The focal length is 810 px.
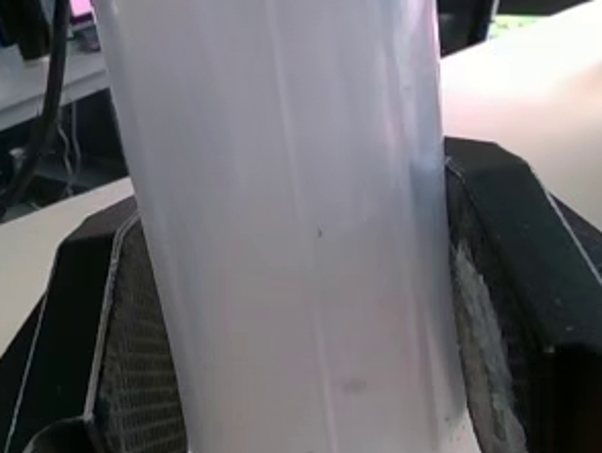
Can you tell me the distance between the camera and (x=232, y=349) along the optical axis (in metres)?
0.08

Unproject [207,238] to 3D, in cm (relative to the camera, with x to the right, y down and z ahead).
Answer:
(-0.9, 0.1, 7.7)

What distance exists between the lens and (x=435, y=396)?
0.09m

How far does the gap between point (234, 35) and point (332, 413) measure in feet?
0.13

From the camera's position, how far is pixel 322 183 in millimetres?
75

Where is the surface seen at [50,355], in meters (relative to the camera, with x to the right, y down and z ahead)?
(-0.021, 0.011, 0.068)

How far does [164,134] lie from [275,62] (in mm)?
13

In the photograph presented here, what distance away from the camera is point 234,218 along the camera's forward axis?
0.07 m

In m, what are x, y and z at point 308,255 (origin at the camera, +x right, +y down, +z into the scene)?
(0.001, 0.003, 0.077)

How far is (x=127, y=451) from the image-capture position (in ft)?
0.22

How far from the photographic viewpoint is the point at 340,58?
7.2cm

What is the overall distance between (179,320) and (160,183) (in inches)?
0.58

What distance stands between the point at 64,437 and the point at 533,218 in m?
0.04

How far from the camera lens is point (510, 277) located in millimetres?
69

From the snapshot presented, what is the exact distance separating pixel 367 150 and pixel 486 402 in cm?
2.7

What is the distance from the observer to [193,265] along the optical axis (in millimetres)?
79

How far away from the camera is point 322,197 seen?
0.249ft
